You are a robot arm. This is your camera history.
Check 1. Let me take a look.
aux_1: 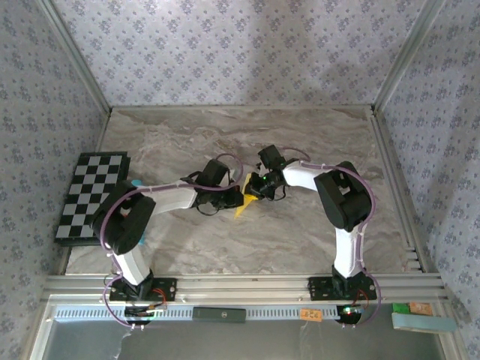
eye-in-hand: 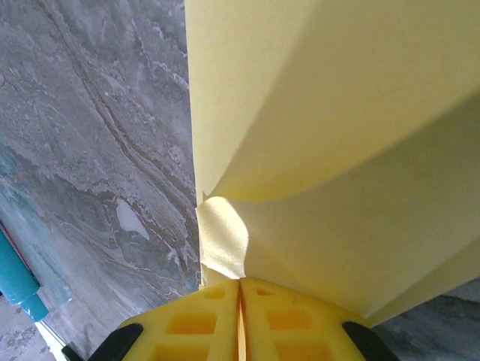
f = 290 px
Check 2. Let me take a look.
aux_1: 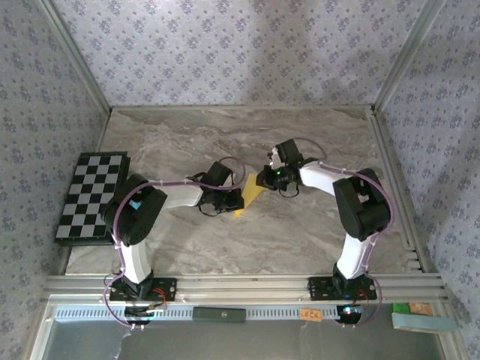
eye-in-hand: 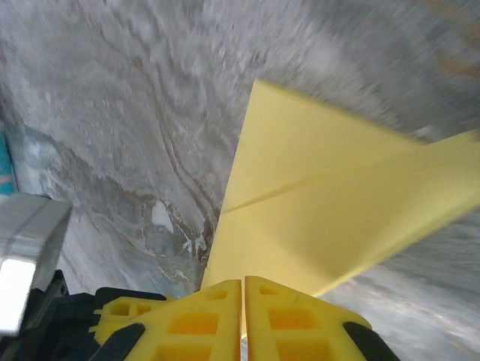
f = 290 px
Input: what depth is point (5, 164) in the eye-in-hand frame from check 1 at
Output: 21.7 cm
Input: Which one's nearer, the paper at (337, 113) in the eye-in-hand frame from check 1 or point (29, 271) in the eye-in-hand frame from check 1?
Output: the paper at (337, 113) in the eye-in-hand frame from check 1
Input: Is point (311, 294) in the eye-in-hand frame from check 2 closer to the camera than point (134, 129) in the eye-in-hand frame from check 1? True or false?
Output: false
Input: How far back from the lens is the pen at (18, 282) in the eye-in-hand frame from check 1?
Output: 34.1 cm
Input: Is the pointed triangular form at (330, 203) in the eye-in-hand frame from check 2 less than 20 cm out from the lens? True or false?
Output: true
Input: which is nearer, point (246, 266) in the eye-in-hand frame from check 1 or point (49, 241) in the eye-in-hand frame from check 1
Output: point (246, 266) in the eye-in-hand frame from check 1
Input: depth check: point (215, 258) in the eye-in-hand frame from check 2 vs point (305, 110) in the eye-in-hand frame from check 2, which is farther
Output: point (215, 258) in the eye-in-hand frame from check 2
